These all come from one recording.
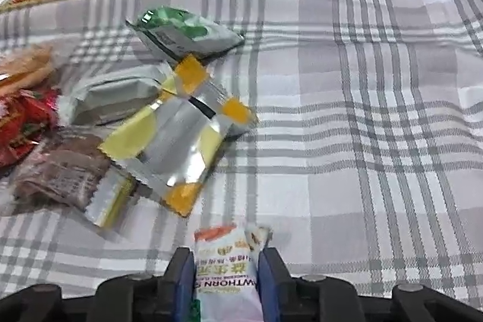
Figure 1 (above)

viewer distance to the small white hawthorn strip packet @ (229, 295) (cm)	12.6
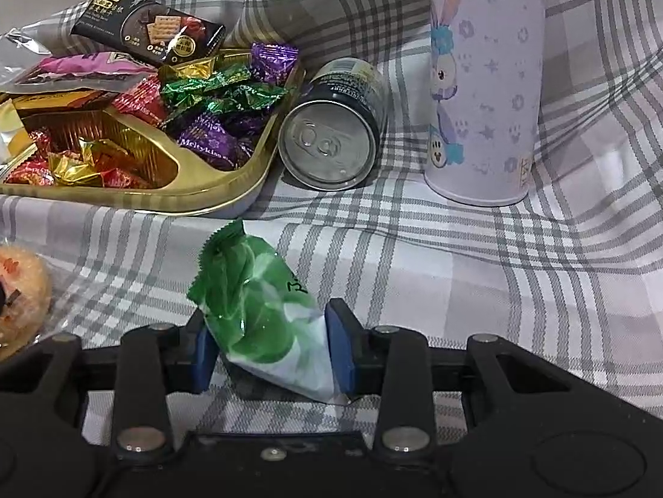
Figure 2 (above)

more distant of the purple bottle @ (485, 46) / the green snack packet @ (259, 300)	purple bottle
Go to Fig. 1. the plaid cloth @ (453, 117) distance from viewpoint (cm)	22.9
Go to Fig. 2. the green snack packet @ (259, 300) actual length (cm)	6.1
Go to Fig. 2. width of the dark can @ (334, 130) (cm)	5.3
